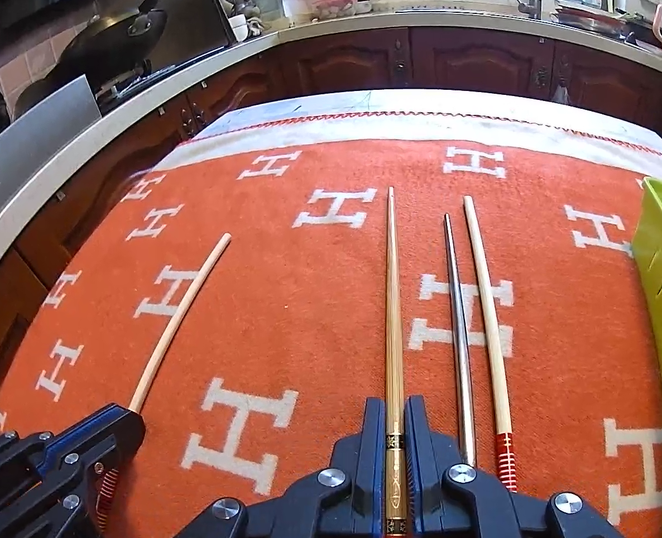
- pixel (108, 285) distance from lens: 0.232 m.
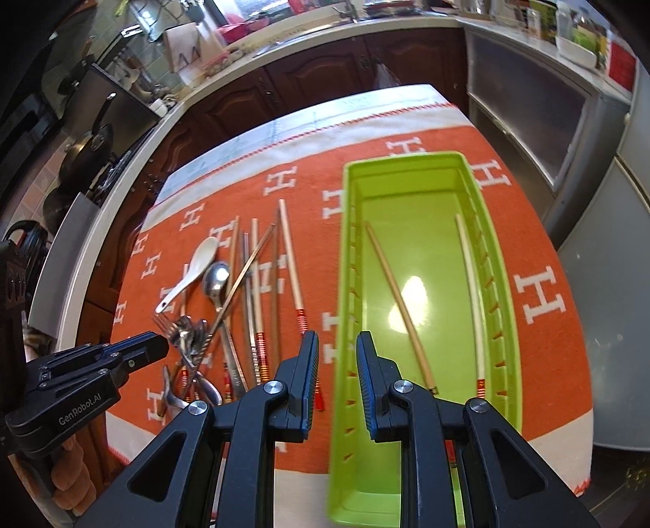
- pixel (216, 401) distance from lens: 0.205 m.
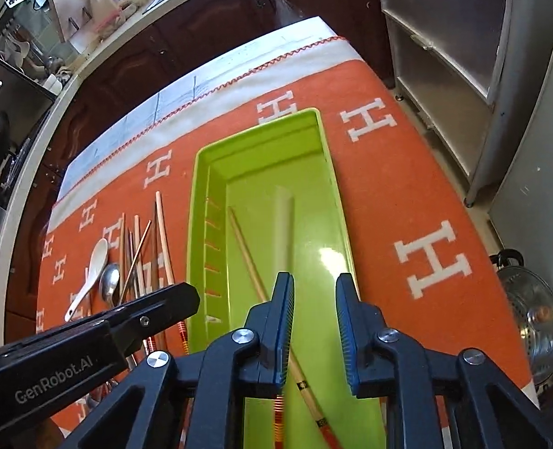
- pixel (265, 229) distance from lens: 0.238 m.
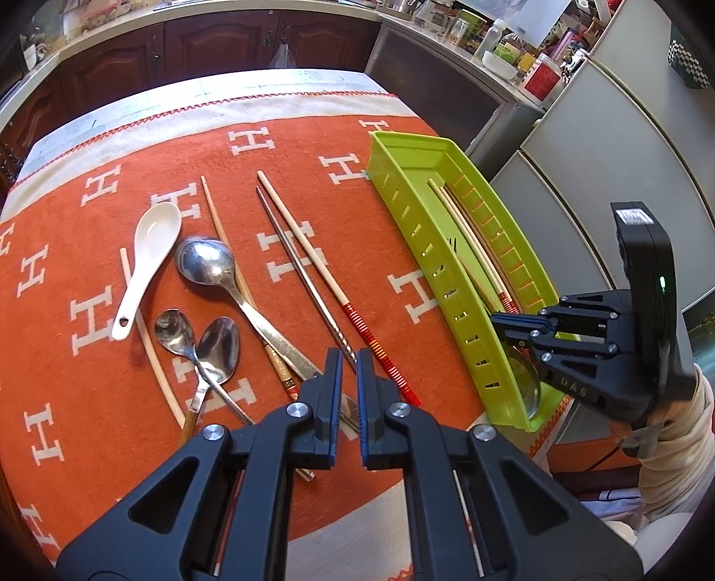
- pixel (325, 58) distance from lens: 0.762 m.
